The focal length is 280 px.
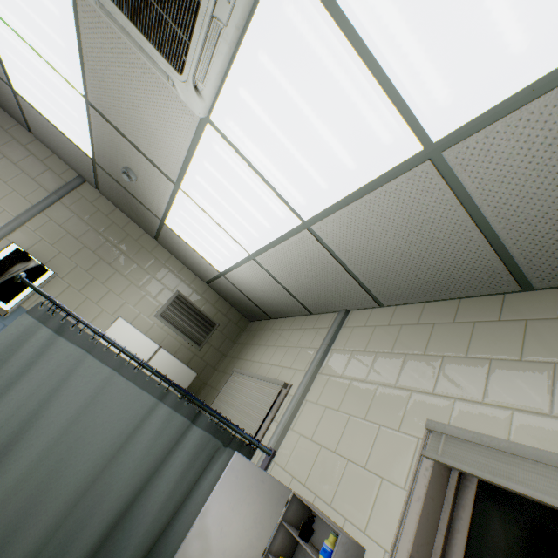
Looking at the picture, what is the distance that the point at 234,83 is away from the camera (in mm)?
1554

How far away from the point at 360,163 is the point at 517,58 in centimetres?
69

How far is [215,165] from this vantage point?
85.4 inches

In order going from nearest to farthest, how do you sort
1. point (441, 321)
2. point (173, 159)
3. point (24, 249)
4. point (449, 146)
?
1. point (449, 146)
2. point (441, 321)
3. point (173, 159)
4. point (24, 249)

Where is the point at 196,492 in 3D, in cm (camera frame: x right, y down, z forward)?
(-44, 113, 148)

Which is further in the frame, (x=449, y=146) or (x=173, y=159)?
(x=173, y=159)

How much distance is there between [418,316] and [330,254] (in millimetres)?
799

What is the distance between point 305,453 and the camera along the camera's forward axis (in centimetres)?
192

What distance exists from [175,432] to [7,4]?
3.25 meters

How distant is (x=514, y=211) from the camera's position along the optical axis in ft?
4.21

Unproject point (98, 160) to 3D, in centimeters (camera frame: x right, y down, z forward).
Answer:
(-209, -137, 323)

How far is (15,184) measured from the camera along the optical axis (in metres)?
3.53

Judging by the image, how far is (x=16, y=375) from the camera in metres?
1.17

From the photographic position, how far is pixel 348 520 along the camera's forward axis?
142 cm

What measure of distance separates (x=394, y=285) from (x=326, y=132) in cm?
121

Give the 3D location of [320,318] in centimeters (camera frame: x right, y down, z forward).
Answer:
(46, 44, 309)

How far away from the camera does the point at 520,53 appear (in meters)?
0.92

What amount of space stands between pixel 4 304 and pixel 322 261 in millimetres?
3645

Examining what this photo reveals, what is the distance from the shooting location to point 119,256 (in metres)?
3.96

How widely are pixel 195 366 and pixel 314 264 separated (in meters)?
2.76

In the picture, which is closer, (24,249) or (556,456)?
(556,456)

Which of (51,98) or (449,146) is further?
(51,98)

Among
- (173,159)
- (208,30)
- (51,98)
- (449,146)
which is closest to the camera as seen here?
(449,146)
